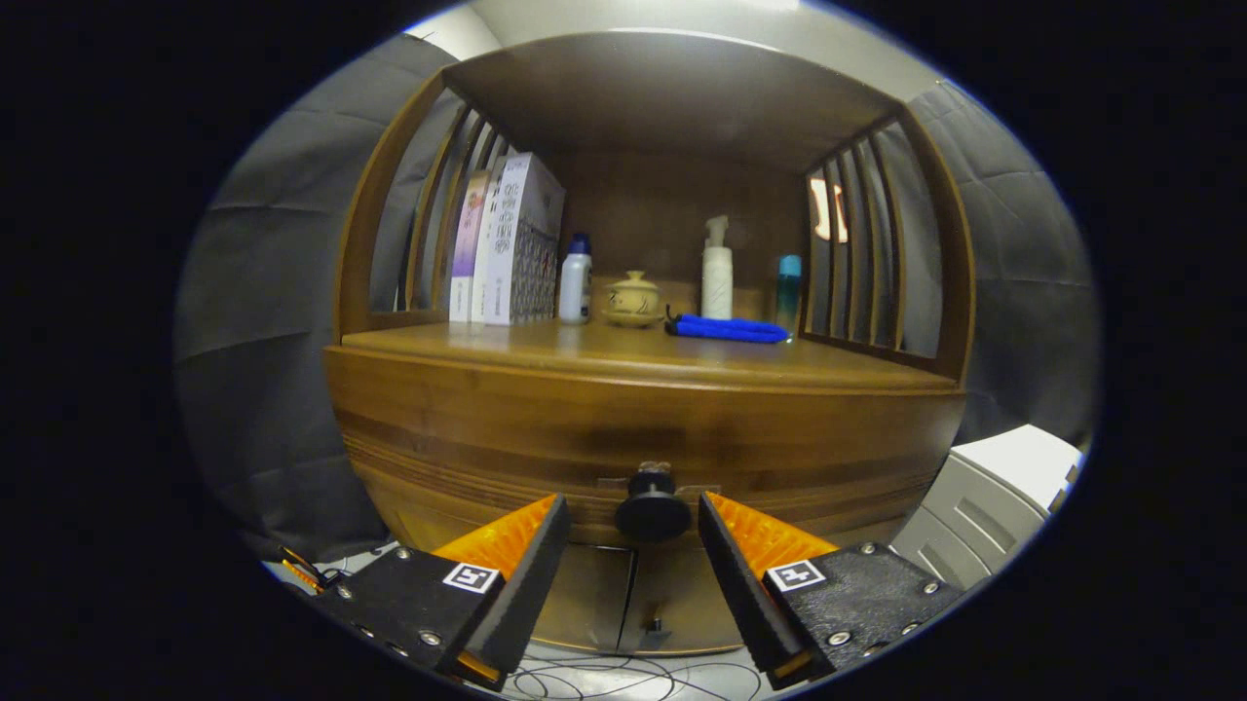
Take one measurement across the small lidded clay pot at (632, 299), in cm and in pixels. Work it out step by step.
Physical size ≈ 6.8 cm
Opposite edges: (607, 299), (660, 299)
Size in pixels = 660 - 607 = 53 px
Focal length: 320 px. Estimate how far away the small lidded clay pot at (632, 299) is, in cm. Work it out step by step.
Distance = focal length * physical size / size in pixels = 320 * 6.8 / 53 = 41.1 cm
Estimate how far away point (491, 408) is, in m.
0.173
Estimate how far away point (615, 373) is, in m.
0.176
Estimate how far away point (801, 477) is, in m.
0.176
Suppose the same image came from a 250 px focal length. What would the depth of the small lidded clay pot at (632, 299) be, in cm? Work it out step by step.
Distance = focal length * physical size / size in pixels = 250 * 6.8 / 53 = 32.1 cm
